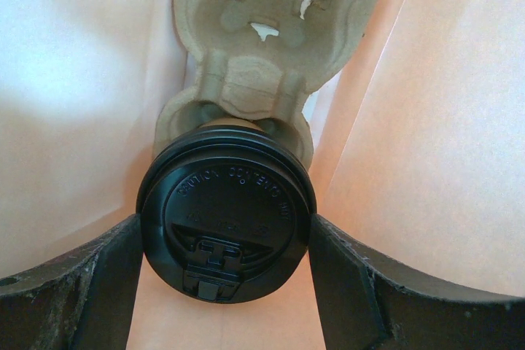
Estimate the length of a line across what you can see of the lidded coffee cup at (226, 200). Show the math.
Real span ≈ 8.3 cm
Opposite edges: (208, 301), (241, 126)
Span in the image = √((241 - 208)² + (301 - 126)²) = 178 px
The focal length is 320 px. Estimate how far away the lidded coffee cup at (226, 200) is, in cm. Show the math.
Distance = focal length × real span / span in the image = 320 × 8.3 / 178 = 14.9 cm
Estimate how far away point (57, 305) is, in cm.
7.0
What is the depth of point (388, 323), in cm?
7.3
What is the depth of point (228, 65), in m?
0.171
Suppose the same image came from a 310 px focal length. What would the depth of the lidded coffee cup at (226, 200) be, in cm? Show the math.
Distance = focal length × real span / span in the image = 310 × 8.3 / 178 = 14.5 cm
